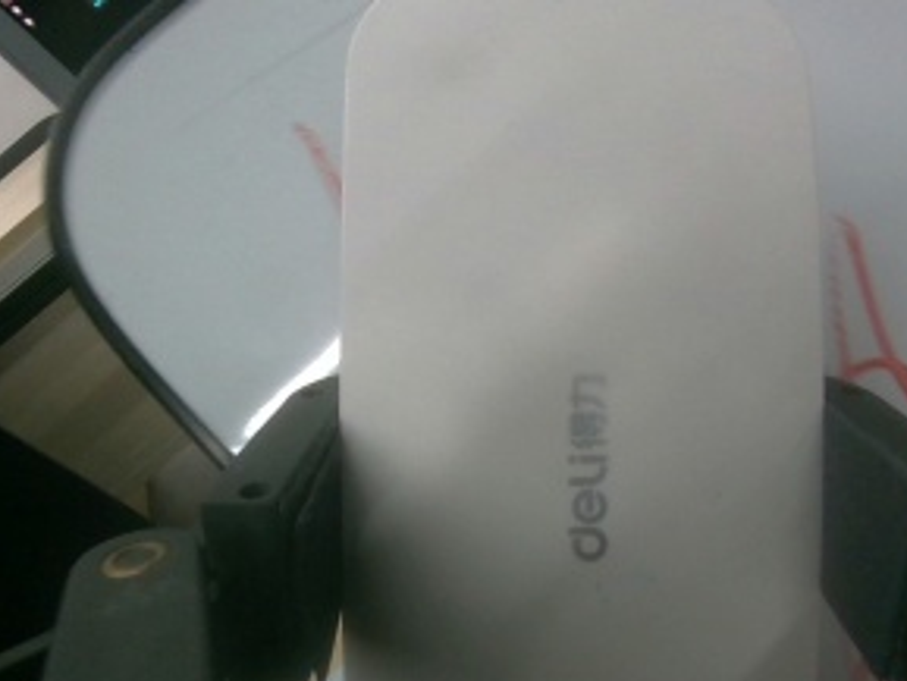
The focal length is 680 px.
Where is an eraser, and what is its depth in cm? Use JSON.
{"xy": [582, 315], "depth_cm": 8.4}
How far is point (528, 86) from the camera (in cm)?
8.5
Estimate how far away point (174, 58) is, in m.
0.107
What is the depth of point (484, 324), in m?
0.084
